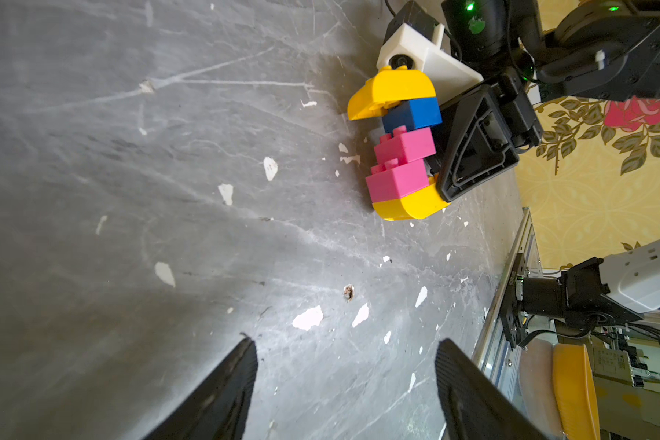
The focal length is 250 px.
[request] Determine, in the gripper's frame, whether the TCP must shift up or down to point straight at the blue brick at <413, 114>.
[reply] For pointing at the blue brick at <413, 114>, the required vertical shift in the tool frame is up.
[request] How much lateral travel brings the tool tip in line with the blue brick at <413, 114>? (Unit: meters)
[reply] Taken left-right from the claw, the blue brick at <413, 114> is located 0.049 m right.
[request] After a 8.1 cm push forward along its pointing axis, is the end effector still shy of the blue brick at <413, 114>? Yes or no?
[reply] yes
